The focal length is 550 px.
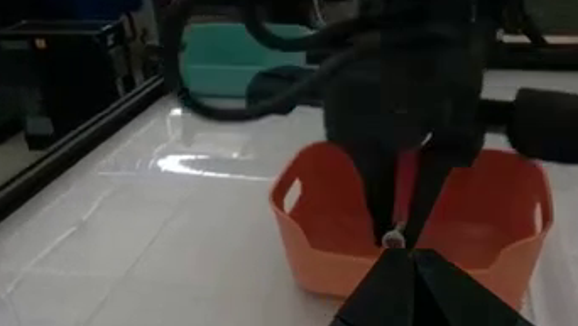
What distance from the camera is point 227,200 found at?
426 mm

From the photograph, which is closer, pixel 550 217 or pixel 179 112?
pixel 550 217

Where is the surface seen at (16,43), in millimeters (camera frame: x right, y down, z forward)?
(-1104, -488, 2393)

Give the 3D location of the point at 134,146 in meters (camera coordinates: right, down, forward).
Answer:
(-0.140, -0.015, 0.525)

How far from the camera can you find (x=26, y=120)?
2588mm

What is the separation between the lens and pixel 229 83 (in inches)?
24.11

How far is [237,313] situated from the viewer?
0.311 meters

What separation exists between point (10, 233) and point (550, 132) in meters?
0.360

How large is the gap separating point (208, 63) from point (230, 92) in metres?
0.101

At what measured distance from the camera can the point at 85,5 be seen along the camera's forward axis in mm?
3223

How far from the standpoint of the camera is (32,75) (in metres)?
2.429

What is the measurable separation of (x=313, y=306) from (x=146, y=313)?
95 mm

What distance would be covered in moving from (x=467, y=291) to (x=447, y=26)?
162 millimetres

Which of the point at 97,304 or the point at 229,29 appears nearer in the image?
the point at 97,304

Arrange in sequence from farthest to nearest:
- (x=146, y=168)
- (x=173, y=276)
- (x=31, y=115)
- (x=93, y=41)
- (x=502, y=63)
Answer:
1. (x=31, y=115)
2. (x=93, y=41)
3. (x=502, y=63)
4. (x=146, y=168)
5. (x=173, y=276)

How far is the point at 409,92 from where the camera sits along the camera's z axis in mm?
226

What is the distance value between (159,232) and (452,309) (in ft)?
1.107

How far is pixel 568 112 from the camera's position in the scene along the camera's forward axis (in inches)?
9.30

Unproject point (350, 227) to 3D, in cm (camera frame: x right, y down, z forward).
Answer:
(4.2, 4.3, 36.5)

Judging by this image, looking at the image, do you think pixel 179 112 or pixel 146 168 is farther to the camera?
pixel 179 112

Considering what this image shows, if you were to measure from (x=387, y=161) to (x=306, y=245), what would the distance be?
2.45 inches

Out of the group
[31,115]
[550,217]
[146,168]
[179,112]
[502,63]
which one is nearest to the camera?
[550,217]

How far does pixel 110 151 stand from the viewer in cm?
52.1
